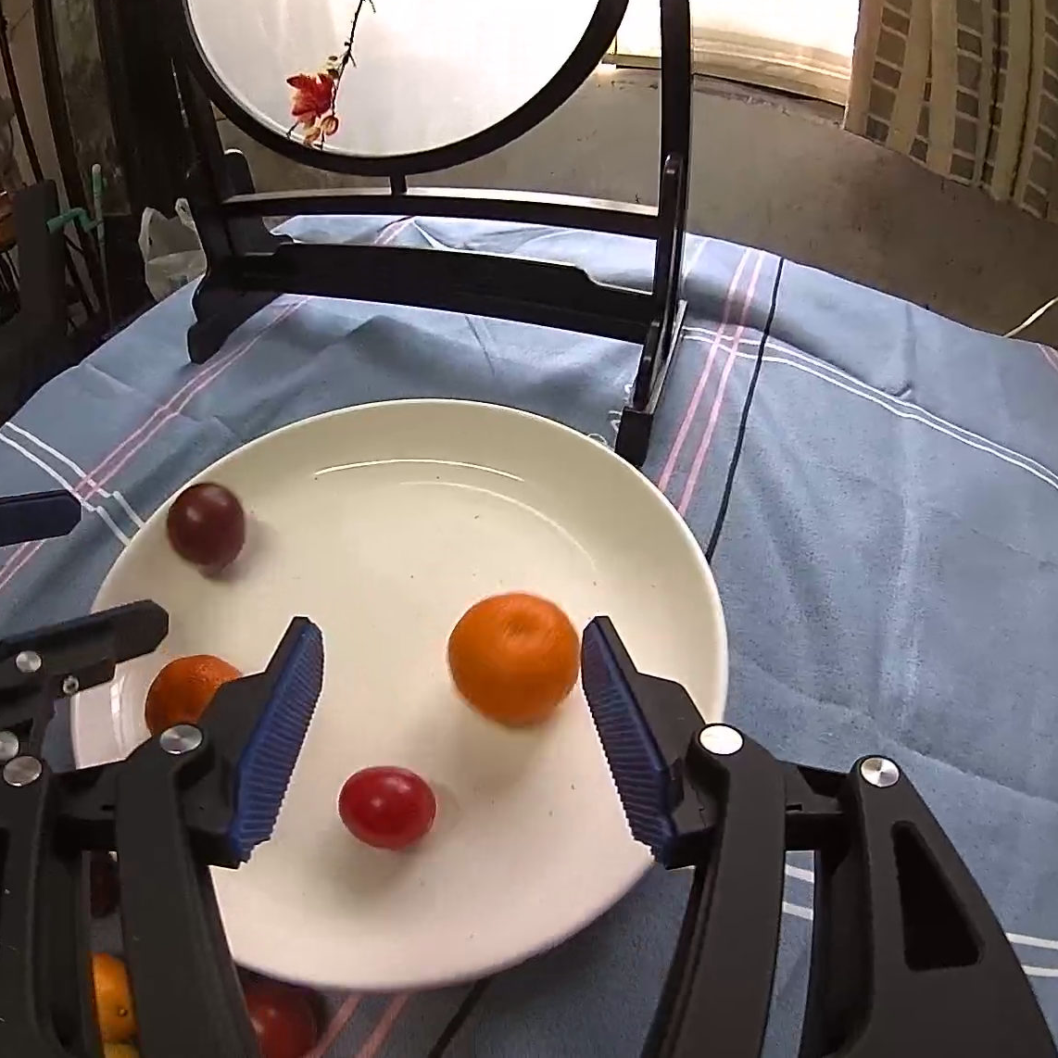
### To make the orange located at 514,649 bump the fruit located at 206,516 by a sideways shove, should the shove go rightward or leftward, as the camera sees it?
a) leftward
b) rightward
a) leftward

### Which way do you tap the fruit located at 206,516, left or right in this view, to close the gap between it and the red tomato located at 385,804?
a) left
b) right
b) right

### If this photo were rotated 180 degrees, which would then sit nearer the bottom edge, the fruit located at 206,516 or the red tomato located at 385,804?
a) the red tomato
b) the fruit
b) the fruit

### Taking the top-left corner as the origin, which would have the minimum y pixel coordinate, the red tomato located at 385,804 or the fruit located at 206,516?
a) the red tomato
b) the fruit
b) the fruit

